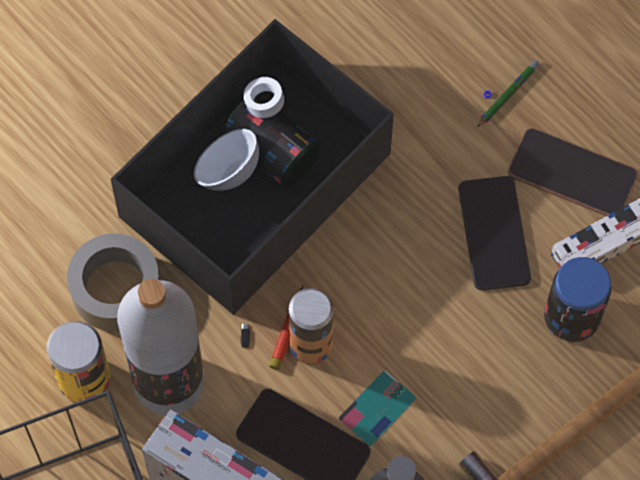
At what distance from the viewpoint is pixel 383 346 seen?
2585mm

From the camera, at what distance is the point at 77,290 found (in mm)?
2560

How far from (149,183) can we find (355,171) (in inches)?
10.45

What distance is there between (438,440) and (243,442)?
23.9 centimetres

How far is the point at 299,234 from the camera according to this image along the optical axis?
8.517 feet

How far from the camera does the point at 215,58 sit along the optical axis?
273.8cm

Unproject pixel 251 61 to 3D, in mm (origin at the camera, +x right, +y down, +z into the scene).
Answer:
(-88, -228, 2647)

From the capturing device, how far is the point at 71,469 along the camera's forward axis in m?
2.523

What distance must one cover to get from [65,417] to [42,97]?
0.441 m

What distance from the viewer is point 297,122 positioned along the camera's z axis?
2699 millimetres

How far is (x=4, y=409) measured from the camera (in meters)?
2.551

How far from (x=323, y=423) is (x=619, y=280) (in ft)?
1.381

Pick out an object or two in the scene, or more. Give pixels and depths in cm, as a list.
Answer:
- jar [577, 299]: 247.9 cm
- pen [509, 92]: 270.8 cm

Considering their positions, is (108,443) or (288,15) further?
(288,15)

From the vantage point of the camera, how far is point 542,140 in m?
2.685

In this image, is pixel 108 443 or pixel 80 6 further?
pixel 80 6

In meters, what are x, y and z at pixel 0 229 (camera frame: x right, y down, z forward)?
(-0.408, -0.013, 2.643)
